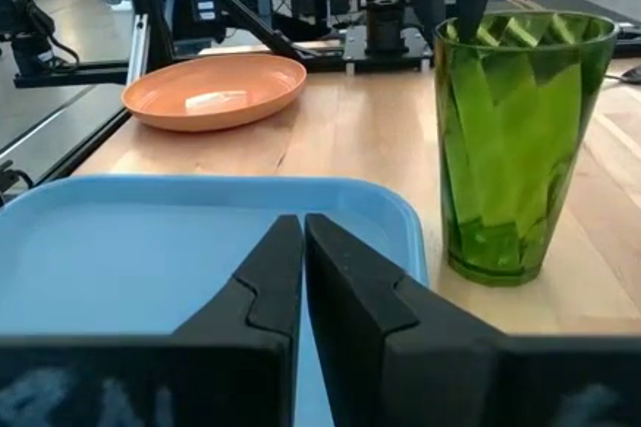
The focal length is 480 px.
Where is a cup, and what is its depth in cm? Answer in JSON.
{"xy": [518, 77], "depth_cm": 24.4}
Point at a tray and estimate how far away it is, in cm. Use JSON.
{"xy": [107, 253], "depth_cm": 38.3}
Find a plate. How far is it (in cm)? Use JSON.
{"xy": [211, 93], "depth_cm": 69.6}
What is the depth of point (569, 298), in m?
0.29
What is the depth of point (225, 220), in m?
0.40
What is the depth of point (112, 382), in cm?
3.5
